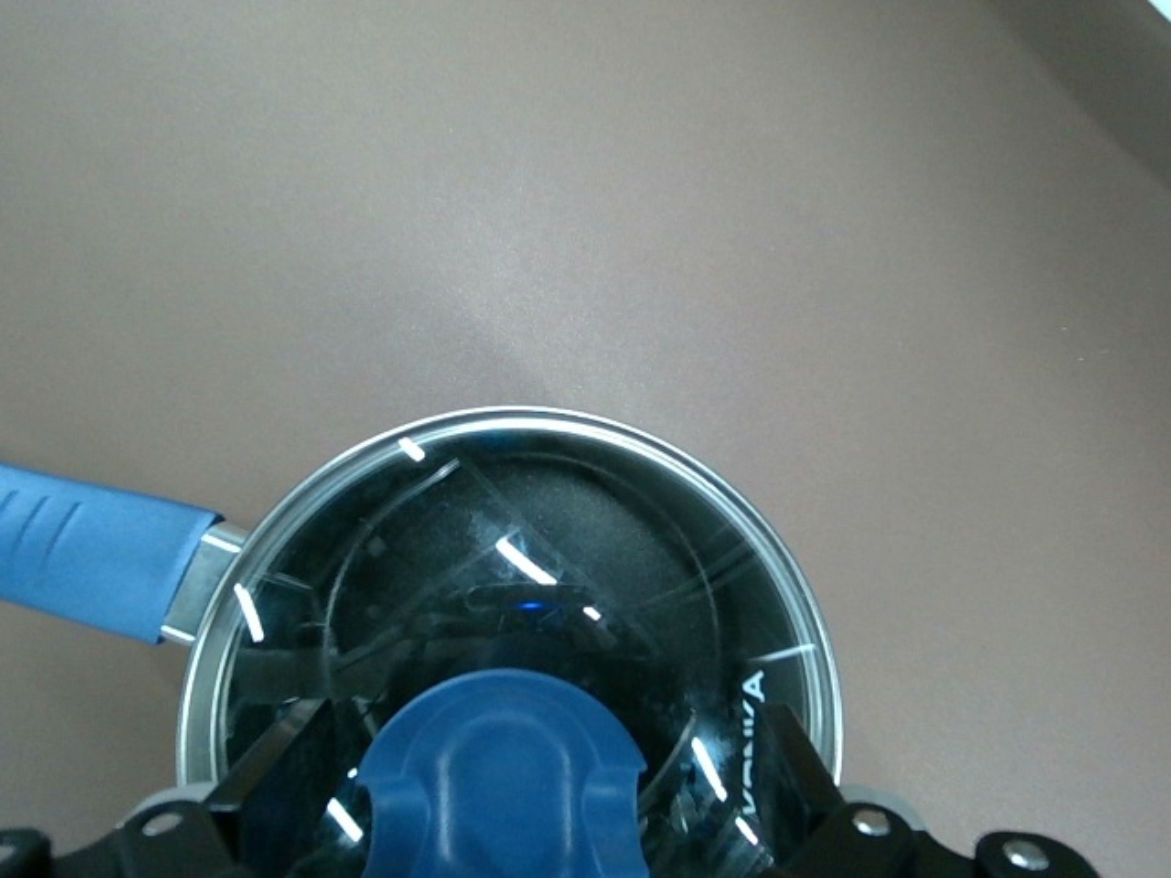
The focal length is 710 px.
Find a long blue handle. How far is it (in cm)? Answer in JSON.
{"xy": [96, 556], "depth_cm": 18.3}
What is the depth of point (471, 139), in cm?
27.4
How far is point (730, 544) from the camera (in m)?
0.200
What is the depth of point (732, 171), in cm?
28.0
